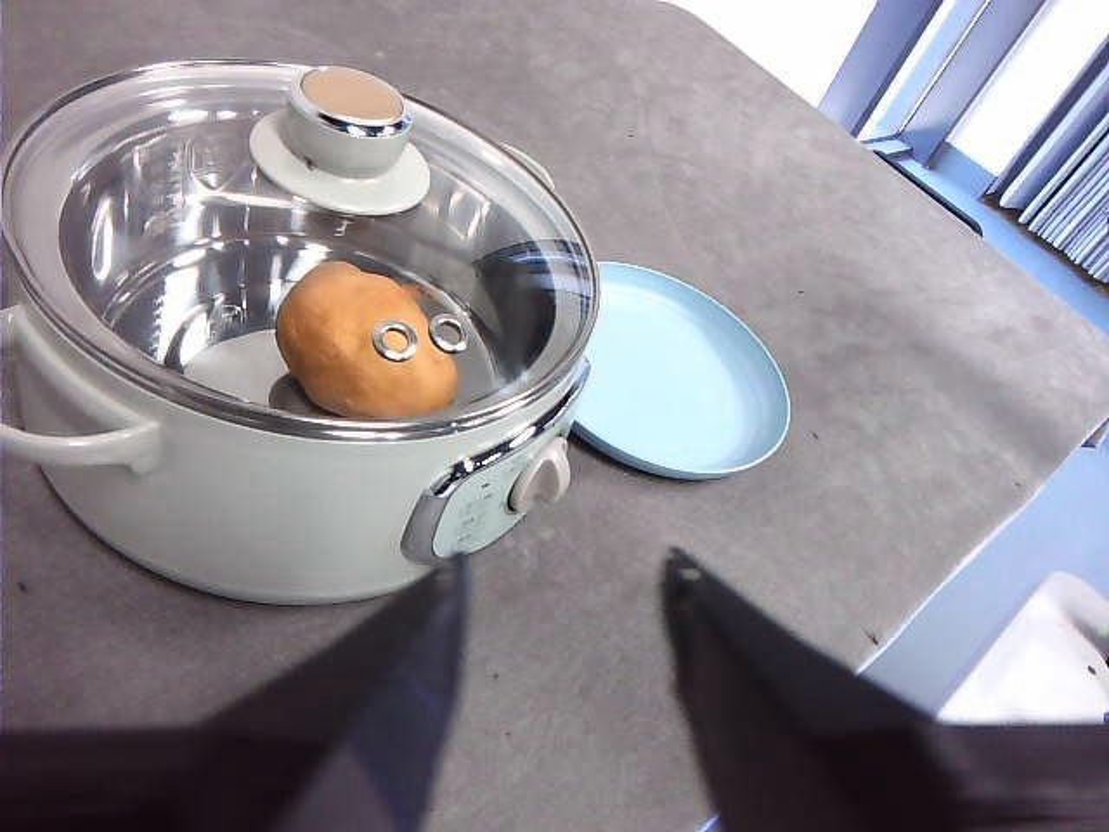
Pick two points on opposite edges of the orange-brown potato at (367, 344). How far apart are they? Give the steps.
Actual span ~ 6.5 cm
Opposite edges: (299, 384), (424, 312)
Apparent span = sqrt((424 - 299)**2 + (384 - 312)**2) = 144 px
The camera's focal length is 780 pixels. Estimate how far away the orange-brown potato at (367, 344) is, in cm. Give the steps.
Distance from the camera = focal length * actual span / apparent span = 780 * 6.5 / 144 = 35.2 cm
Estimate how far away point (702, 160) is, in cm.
81.3
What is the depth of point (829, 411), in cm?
59.8
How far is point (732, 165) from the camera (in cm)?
82.7
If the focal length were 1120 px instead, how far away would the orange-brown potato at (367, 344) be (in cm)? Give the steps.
Distance from the camera = focal length * actual span / apparent span = 1120 * 6.5 / 144 = 50.6 cm
